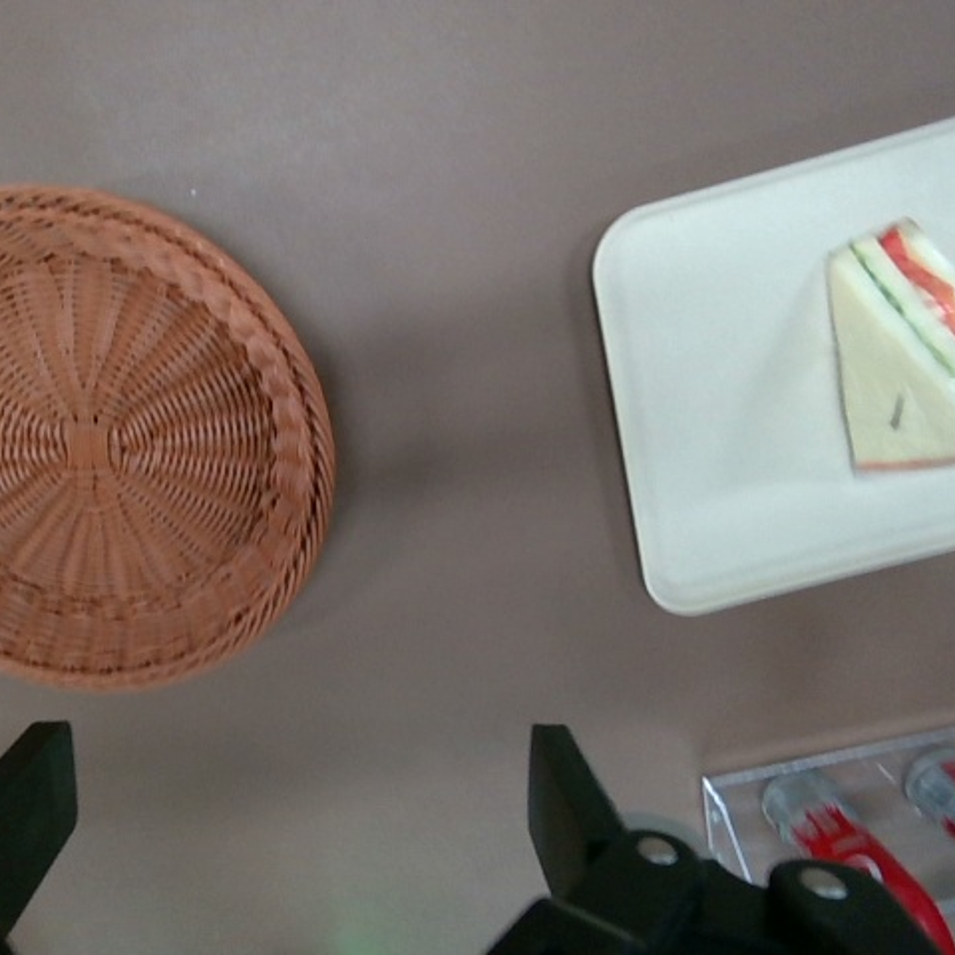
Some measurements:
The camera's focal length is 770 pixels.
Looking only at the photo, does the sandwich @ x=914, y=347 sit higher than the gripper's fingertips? Yes.
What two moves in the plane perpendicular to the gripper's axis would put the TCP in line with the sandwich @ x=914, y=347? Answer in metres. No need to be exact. The alignment correction needed for the sandwich @ x=914, y=347 in the gripper frame is 0.31 metres to the right and 0.09 metres up.
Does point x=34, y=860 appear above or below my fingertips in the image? Point x=34, y=860 appears below the fingertips in the image.
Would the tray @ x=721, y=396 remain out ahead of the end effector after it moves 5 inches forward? Yes
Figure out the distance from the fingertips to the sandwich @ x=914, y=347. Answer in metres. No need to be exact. That's about 0.41 metres.
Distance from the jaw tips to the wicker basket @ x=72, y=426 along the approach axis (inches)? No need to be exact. That'd be 12 inches.
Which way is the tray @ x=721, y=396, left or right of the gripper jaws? I'd say right.
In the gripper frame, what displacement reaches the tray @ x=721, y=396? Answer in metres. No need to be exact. Measured from the fingertips in the gripper's own frame, the tray @ x=721, y=396 lies 0.23 metres to the right, 0.06 metres up and 0.32 metres forward.
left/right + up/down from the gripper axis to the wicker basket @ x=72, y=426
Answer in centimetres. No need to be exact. Shift 16 centimetres to the left and 4 centimetres up.
